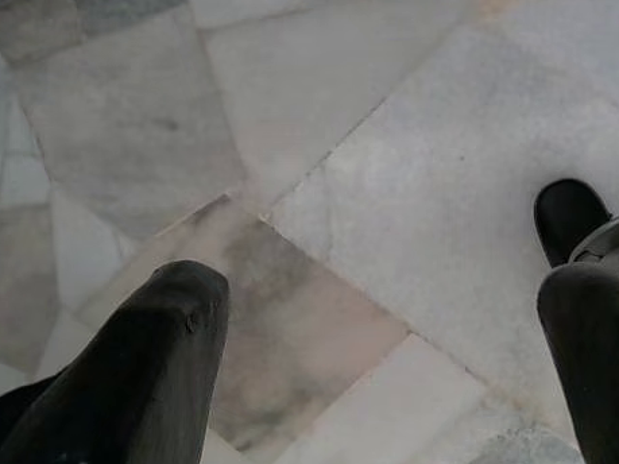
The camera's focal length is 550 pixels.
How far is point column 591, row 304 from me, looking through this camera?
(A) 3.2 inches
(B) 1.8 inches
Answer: A
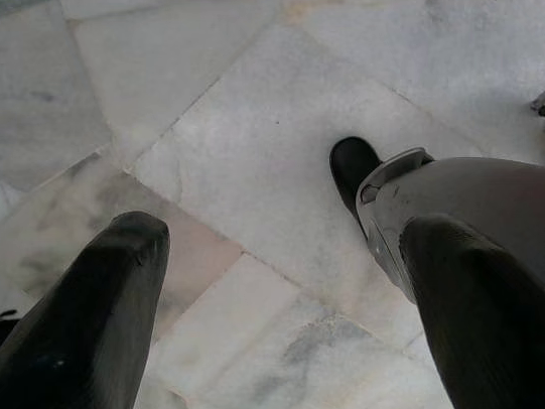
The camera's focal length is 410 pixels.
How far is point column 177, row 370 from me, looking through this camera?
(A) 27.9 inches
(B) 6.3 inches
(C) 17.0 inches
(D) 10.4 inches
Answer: A
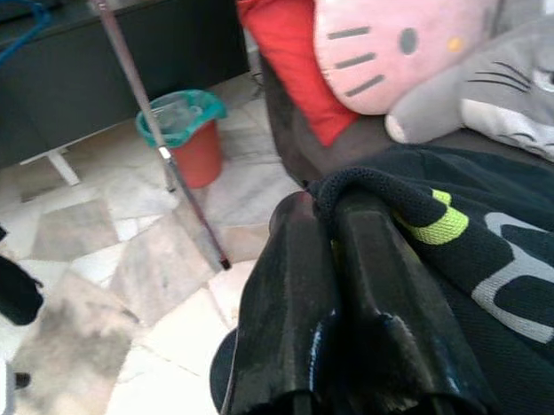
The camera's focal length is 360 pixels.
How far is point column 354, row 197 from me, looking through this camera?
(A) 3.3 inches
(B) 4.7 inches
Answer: A
